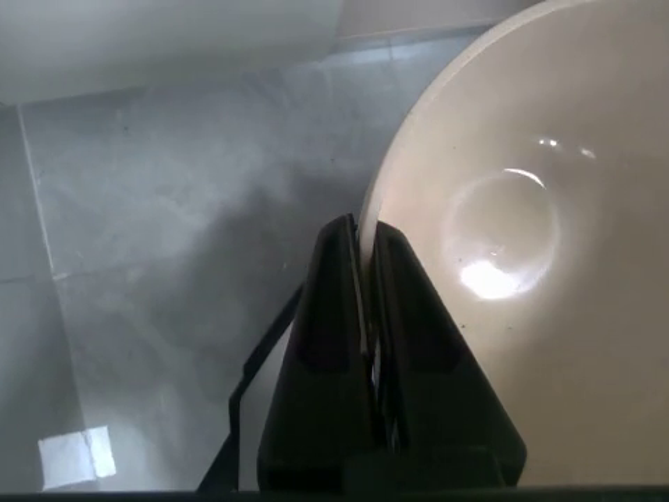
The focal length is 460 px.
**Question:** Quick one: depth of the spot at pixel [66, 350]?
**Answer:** 66.0 cm.

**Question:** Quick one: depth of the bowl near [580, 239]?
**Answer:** 16.5 cm.

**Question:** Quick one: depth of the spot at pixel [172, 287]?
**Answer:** 68.4 cm.

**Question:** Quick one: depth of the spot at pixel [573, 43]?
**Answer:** 11.9 cm.

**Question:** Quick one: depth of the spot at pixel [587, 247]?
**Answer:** 16.5 cm.

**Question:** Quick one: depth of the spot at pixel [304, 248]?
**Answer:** 71.0 cm.

